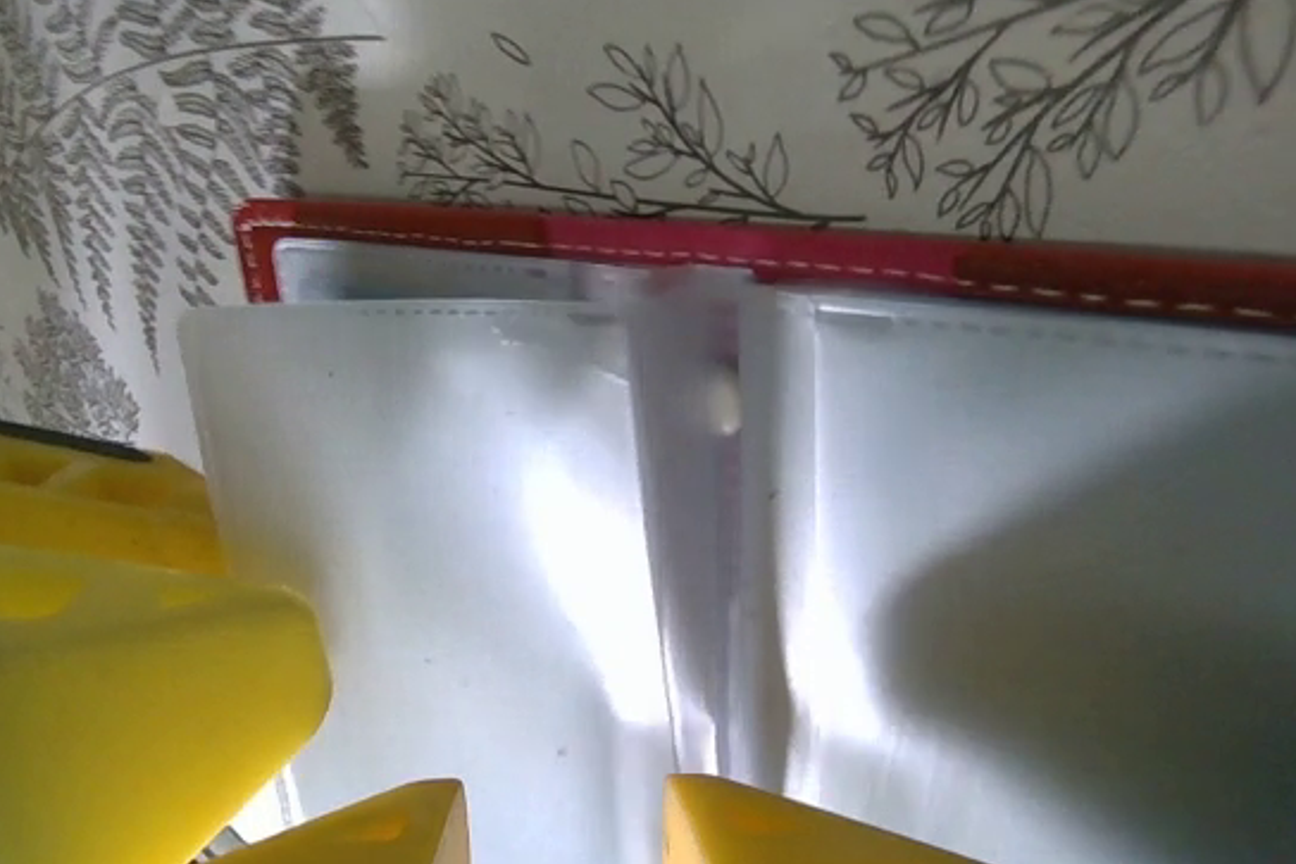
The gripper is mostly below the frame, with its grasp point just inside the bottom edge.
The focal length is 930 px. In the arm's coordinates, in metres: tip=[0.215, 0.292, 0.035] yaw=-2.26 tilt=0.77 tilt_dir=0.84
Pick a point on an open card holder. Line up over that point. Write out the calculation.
Open card holder: pixel (787, 255)
Where the gripper would land: (683, 729)
Offset right in the picture ≈ 0.007 m
Offset up in the picture ≈ 0.055 m
Picture right, in the arm's axes = (cos(yaw), sin(yaw)) = (cos(-2.26), sin(-2.26)) = (-0.636, -0.772)
Picture up, in the arm's axes = (-sin(yaw), cos(yaw)) = (0.772, -0.636)
Move = offset right × picture right + offset up × picture up = 0.007 × (-0.636, -0.772) + 0.055 × (0.772, -0.636) = (0.038, -0.040) m
Target = tip + move = (0.215, 0.292) + (0.038, -0.040) = (0.253, 0.252) m
Length of the move = √(0.038² + (-0.040)²) = 0.055 m
Lined up before the move (within 0.02 m)? 0.055 ≥ 0.02, so no
